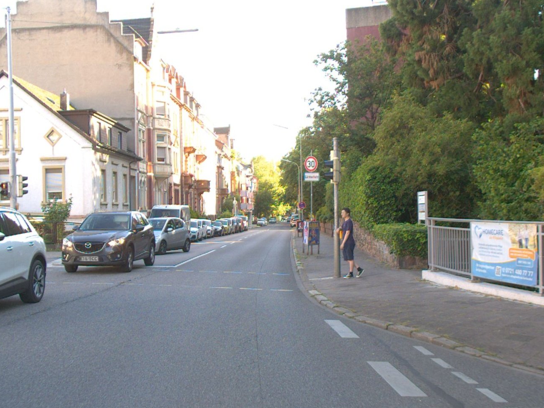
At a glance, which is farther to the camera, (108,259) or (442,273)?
(108,259)

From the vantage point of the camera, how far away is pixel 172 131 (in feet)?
225

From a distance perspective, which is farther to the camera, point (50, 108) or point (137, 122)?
point (137, 122)

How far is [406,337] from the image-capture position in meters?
9.27

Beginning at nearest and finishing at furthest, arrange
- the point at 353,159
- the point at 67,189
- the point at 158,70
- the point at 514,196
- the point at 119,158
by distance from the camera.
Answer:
the point at 514,196
the point at 353,159
the point at 67,189
the point at 119,158
the point at 158,70

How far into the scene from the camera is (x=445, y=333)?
9.22 metres

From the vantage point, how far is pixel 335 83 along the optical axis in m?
36.9

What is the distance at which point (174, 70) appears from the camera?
7002 cm

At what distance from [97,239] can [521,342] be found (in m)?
12.3

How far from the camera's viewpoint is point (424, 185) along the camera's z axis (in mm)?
22052

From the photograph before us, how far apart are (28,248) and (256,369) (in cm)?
588

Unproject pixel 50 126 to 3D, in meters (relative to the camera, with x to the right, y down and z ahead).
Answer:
(-13.55, -4.51, 40.91)

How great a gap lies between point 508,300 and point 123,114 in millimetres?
44379

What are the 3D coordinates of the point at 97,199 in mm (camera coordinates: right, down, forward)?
(-10850, -257, 41806)

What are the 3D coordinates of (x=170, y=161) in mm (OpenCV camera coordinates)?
(-9029, -3663, 60252)

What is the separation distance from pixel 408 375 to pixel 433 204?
16.3m

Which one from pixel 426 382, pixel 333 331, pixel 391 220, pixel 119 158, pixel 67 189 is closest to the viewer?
pixel 426 382

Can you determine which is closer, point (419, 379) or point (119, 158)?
point (419, 379)

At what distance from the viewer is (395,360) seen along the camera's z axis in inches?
299

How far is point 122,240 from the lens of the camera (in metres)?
18.3

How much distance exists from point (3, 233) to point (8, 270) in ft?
2.49

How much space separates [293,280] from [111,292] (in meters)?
5.32

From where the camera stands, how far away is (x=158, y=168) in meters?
58.1
